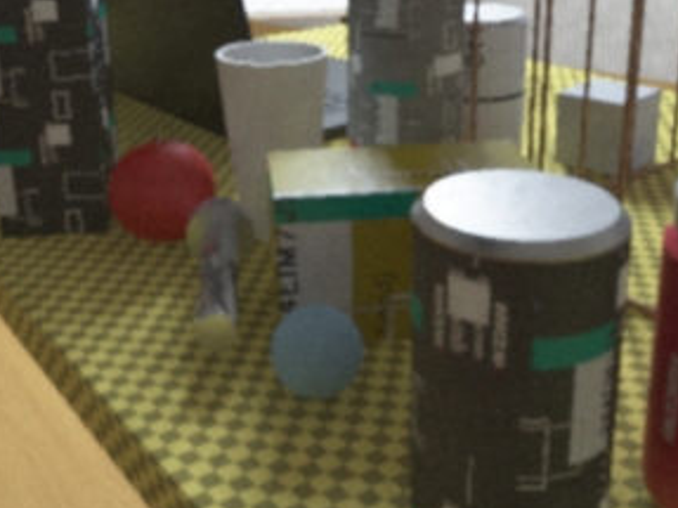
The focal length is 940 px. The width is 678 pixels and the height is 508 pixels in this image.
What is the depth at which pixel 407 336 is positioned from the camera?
462 mm

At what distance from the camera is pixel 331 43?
109.1 cm

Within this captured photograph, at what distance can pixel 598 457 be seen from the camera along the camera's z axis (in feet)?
0.997

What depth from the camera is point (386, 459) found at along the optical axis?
38.0 centimetres

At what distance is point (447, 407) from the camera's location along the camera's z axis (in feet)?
0.977

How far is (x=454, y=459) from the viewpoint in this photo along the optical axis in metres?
0.303

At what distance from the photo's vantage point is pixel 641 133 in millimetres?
670

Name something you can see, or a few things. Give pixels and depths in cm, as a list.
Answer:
- cup (270, 109): 53.0 cm
- ball (317, 350): 39.6 cm
- bolt (218, 268): 47.2 cm

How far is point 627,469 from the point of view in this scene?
1.232 ft
